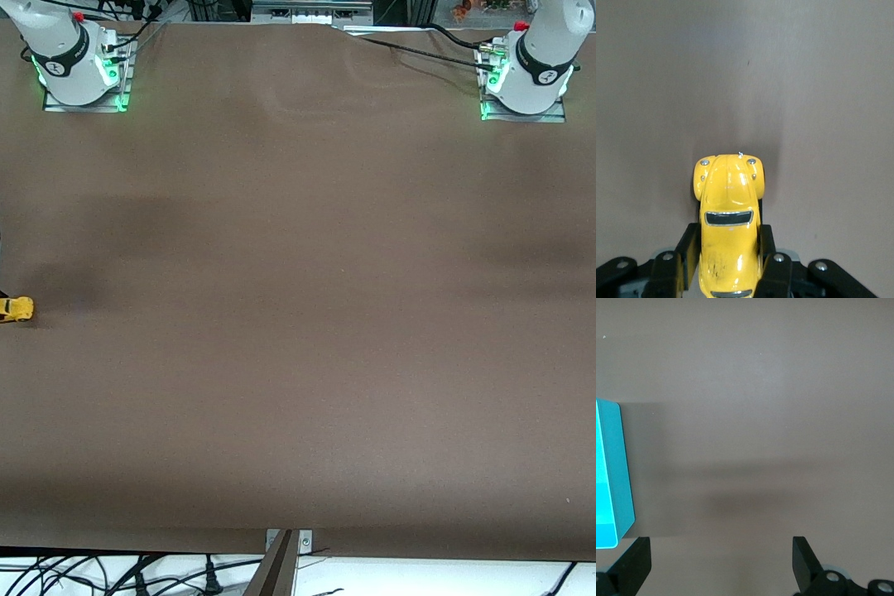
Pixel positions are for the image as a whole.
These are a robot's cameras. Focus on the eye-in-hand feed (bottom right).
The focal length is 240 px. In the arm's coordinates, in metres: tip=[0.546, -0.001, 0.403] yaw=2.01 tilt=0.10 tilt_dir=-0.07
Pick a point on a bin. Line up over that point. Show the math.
Bin: pixel (616, 466)
Spot straight below the gripper: (742, 444)
Gap right in the picture: about -0.272 m
Gap up in the picture: about -0.033 m
Picture right, in the arm's axes = (cos(yaw), sin(yaw)) = (cos(2.01), sin(2.01)) = (-0.425, 0.905)
Picture up, in the arm's axes = (-sin(yaw), cos(yaw)) = (-0.905, -0.425)
Move = gap right * picture right + gap up * picture up = -0.272 * (-0.425, 0.905) + (-0.033) * (-0.905, -0.425) = (0.145, -0.232) m
Goal = tip + move = (0.546, -0.001) + (0.145, -0.232) = (0.691, -0.233) m
Length of the move = sqrt(0.145^2 + (-0.232)^2) = 0.274 m
Already lined up (within 0.02 m)? 0.274 >= 0.02, so no
